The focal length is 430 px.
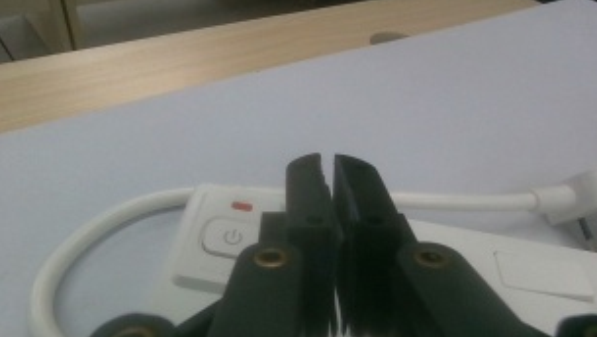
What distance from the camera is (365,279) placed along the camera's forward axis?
0.076 metres

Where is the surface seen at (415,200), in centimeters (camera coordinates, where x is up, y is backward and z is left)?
(-1.3, -17.2, -4.7)

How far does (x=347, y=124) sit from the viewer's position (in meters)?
0.229

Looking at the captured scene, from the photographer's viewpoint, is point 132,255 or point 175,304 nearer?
point 175,304

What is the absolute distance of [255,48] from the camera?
320 millimetres

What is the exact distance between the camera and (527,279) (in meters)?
0.141

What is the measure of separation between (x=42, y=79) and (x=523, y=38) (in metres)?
0.362

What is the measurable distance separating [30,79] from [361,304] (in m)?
0.260

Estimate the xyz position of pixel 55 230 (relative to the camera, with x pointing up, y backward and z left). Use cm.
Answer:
(-2.3, -15.5, 9.1)

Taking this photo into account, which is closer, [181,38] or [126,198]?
[126,198]

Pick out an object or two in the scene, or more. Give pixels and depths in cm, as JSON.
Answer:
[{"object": "power button", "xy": [226, 236], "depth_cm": 13.4}, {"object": "small red light", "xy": [239, 204], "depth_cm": 14.4}]

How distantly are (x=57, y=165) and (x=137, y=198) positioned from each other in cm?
4.4

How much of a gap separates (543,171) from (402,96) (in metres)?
0.086

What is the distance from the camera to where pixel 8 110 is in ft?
0.754

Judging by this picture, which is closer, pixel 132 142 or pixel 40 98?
pixel 132 142

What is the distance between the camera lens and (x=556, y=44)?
355 mm

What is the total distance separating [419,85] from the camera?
271 millimetres

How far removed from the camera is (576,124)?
265 mm
